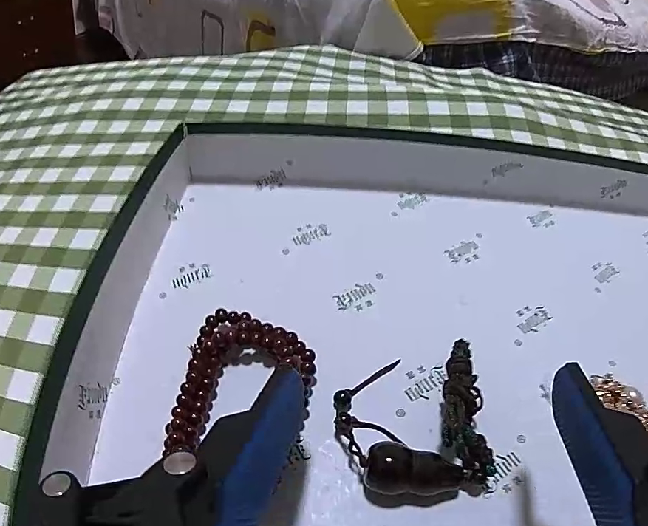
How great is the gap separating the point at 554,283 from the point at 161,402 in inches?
6.86

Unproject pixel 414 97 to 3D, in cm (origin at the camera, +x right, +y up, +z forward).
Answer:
(6.1, 11.9, 30.7)

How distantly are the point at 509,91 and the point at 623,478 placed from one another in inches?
16.70

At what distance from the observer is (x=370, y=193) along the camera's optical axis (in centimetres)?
23.4

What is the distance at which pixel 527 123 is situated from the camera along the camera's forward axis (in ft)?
0.94

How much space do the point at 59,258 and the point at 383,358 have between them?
16.3 cm

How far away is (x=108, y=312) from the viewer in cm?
15.7

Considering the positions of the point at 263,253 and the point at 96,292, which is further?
the point at 263,253

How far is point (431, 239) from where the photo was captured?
0.21 meters

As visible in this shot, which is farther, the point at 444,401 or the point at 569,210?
the point at 569,210

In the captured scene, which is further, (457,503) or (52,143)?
(52,143)

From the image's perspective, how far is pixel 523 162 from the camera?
0.726ft

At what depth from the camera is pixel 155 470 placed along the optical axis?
78 millimetres

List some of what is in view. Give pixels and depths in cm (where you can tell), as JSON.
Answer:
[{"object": "red bead bracelet", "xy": [217, 362]}, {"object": "cord", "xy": [415, 465]}, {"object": "shallow white box", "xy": [430, 151], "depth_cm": 22.2}]

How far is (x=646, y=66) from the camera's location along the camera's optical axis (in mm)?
871

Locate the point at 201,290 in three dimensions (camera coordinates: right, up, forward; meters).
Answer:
(-0.052, -0.011, 0.187)

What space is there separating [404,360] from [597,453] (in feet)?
0.31

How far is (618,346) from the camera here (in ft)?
0.54
